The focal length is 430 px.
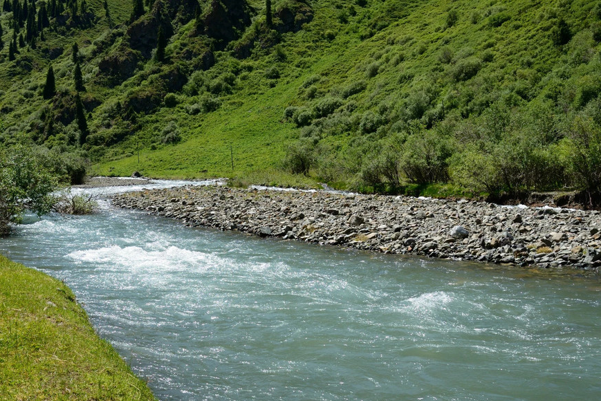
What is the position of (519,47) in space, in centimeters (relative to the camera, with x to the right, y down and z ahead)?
(3294, -2314, 6681)

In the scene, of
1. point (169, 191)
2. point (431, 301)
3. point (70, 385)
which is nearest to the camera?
point (70, 385)

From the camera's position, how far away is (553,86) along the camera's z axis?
52583mm

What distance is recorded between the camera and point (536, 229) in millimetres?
22107

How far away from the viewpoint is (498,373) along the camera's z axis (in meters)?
9.52

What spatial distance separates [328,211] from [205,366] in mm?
22033

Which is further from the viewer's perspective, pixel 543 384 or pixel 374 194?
pixel 374 194

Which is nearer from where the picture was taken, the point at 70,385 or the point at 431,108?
the point at 70,385

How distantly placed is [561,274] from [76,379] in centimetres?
1746

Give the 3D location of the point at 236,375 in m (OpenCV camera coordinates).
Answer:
(-1.38, 3.70, 9.20)

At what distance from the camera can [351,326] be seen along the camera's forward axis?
1213 centimetres

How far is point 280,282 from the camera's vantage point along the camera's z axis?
1664 centimetres

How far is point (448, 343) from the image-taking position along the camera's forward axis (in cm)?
1101

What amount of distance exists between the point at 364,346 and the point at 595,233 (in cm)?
1540

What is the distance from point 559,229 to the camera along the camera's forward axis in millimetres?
21579

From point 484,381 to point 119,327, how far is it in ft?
29.4

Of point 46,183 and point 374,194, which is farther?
point 374,194

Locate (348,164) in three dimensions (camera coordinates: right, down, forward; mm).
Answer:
(5626, -4269, 51882)

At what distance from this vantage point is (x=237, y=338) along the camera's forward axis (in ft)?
36.6

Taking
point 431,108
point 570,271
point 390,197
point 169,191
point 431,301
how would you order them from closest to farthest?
point 431,301, point 570,271, point 390,197, point 169,191, point 431,108

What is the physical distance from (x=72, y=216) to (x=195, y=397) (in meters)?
32.6

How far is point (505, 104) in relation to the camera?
5507cm

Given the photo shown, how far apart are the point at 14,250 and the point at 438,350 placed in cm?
2024
